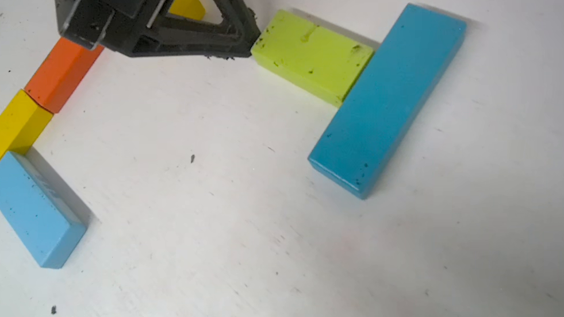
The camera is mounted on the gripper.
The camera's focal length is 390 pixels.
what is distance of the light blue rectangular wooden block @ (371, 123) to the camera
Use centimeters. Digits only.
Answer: 17.9
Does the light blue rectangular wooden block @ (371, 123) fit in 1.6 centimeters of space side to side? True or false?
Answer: False.
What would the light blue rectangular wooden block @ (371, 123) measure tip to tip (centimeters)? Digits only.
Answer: 9.0
